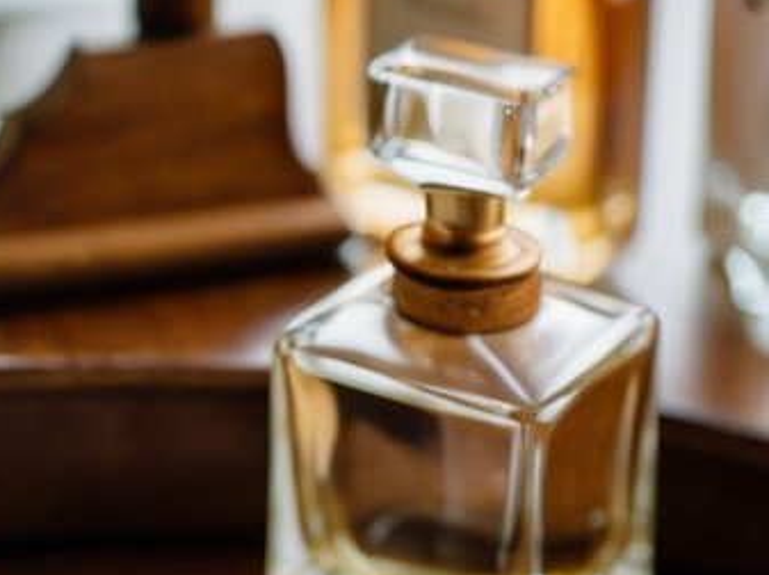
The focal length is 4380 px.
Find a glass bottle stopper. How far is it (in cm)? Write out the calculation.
Location: (468, 174)
Opposite edges: (468, 46), (468, 331)
Size in the image = 331 − 46 = 285 px
Physical size ≈ 4.4 cm
Depth = focal length × physical size ÷ size in the image = 4380 × 4.4 ÷ 285 = 67.6 cm
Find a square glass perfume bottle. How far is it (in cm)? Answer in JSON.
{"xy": [464, 416], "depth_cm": 67.6}
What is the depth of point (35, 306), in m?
0.75
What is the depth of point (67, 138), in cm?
75.3
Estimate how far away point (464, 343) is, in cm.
68.0
